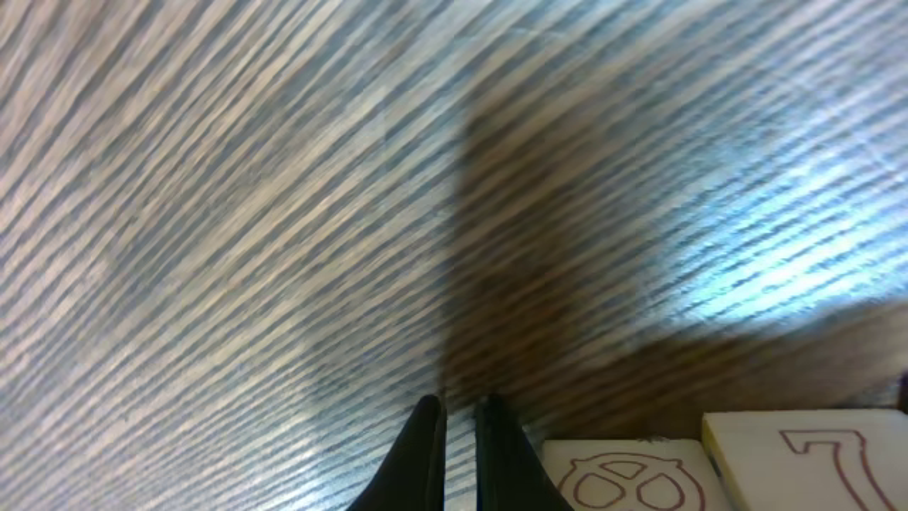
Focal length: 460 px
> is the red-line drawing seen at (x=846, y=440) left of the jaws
No.
